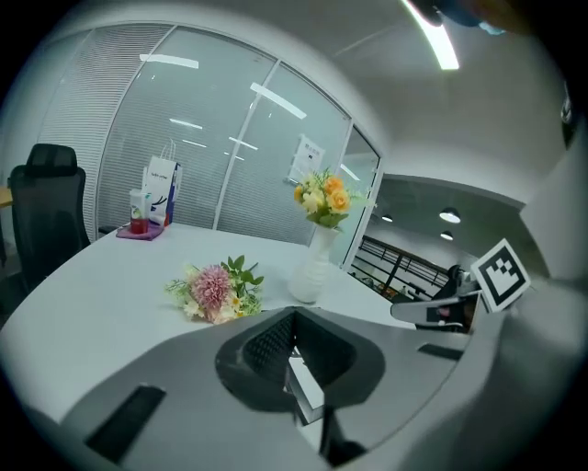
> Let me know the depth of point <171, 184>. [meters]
roughly 0.432 meters
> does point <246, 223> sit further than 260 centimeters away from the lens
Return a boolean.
false
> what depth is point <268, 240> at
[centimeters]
roughly 83.3 centimeters
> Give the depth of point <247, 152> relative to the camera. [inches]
roughly 40.4 inches
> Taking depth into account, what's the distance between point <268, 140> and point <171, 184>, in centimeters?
roughly 94.6 centimeters
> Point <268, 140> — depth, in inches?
roughly 42.2 inches
